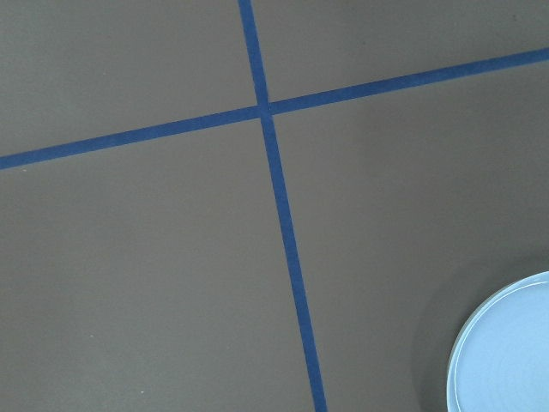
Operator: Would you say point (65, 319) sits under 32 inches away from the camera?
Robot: Yes.
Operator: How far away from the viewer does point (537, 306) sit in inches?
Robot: 12.7
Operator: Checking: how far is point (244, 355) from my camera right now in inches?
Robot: 13.1
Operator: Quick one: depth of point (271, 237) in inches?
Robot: 12.9
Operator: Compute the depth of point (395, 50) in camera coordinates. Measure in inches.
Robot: 12.5
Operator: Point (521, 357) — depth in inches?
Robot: 12.8
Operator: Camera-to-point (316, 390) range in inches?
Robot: 13.1
